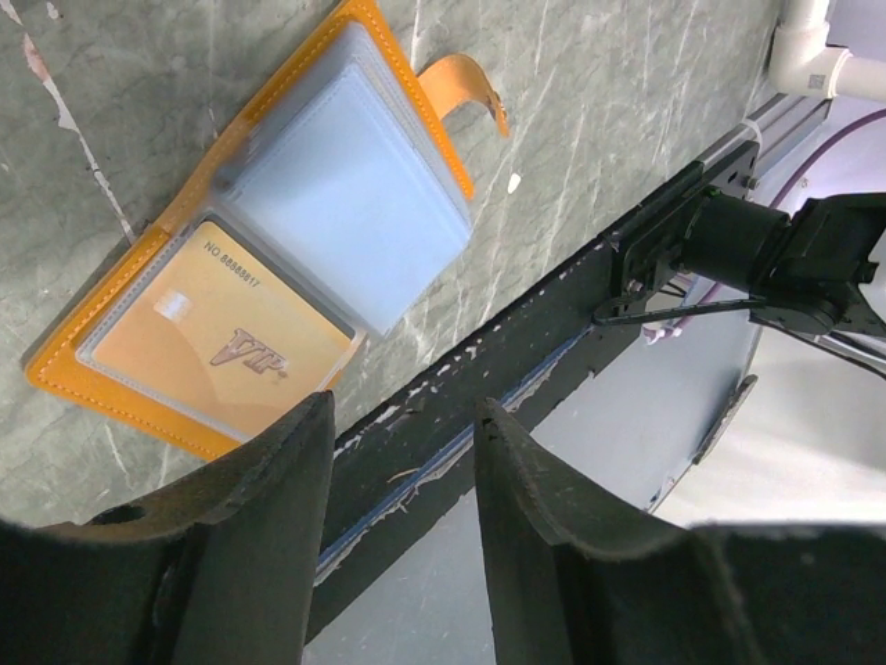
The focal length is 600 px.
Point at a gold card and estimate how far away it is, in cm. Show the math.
Location: (219, 342)
Opposite edges: (170, 406), (282, 272)
Size in the image = sqrt((282 - 170)**2 + (406 - 272)**2) = 175 px
Real size ~ 5.9 cm
Depth = focal length * real size / size in the image = 600 * 5.9 / 175 = 20.2 cm
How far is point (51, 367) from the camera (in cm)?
17.4
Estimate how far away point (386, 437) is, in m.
0.31
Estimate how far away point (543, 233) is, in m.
0.34
